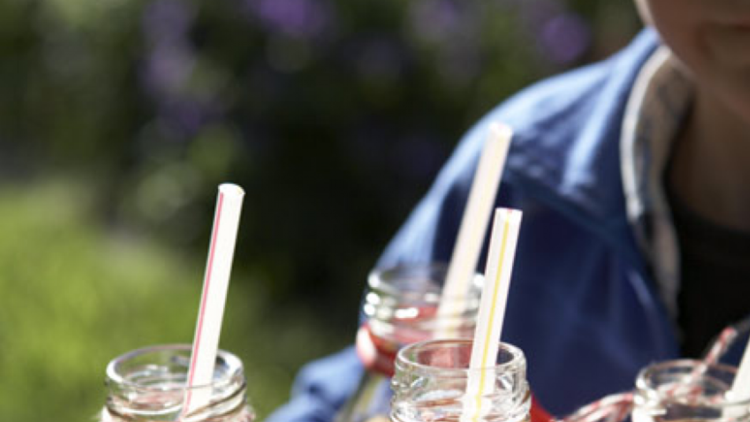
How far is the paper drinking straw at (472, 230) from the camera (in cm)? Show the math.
Edges: (502, 123), (443, 337)
Real size ≈ 7.6 cm
Apparent size = √((502 − 443)² + (337 − 123)²) = 222 px
Focal length ≈ 2170 px
Depth = focal length × real size / apparent size = 2170 × 7.6 / 222 = 74.3 cm
